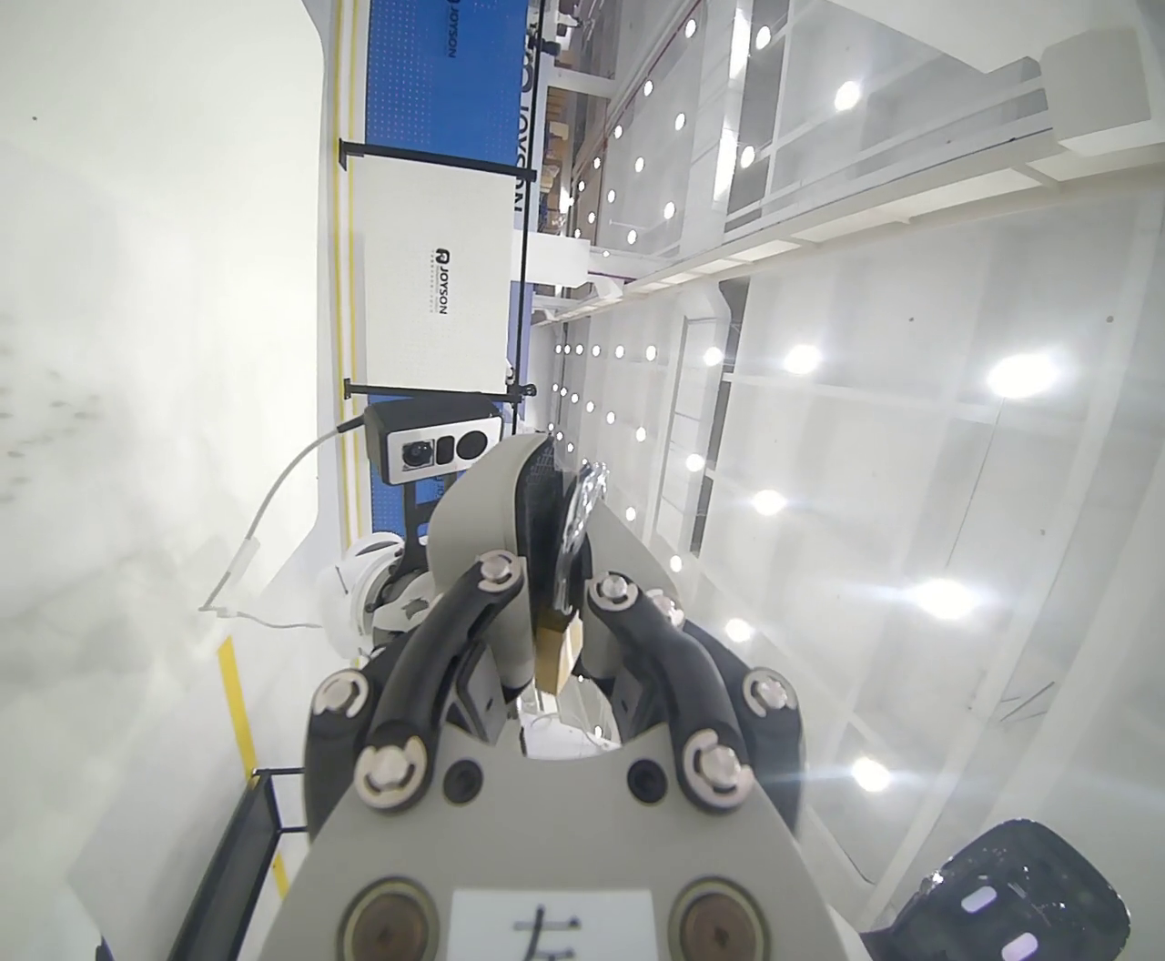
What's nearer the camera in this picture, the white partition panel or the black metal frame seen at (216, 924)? The black metal frame
